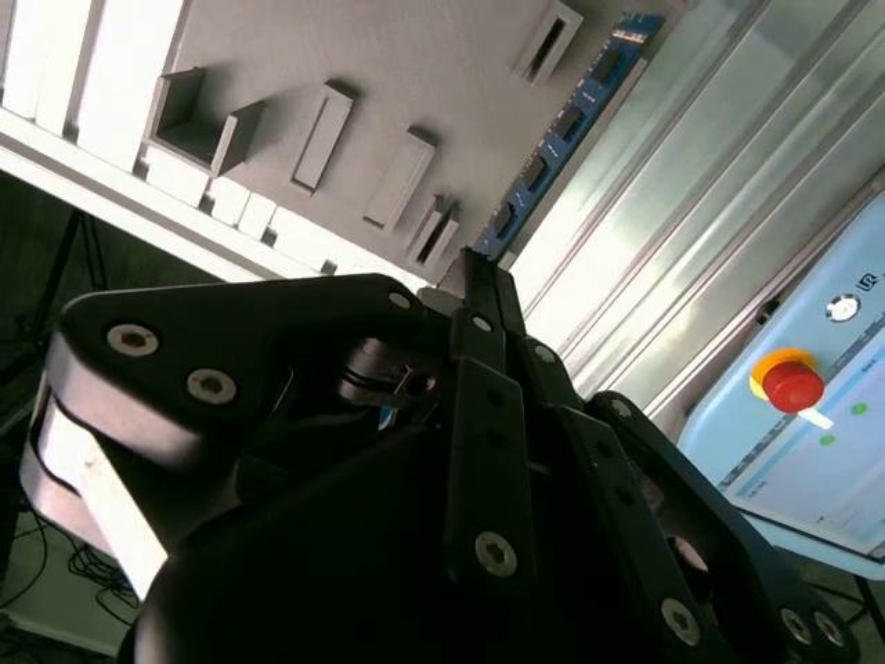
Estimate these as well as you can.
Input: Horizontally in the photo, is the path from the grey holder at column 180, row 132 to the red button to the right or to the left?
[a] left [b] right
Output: [b] right
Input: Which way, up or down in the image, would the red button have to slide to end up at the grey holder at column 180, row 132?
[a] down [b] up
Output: [b] up
